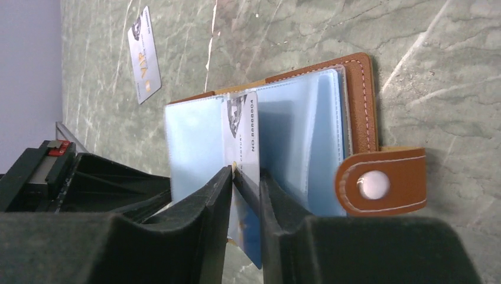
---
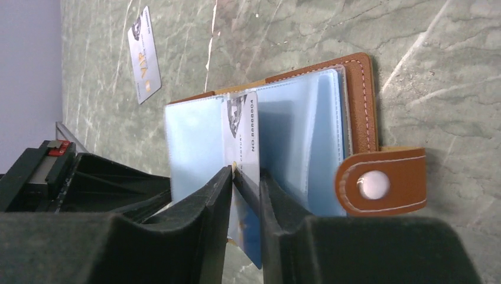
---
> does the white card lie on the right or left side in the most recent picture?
Left.
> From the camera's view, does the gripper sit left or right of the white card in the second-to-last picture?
Right.
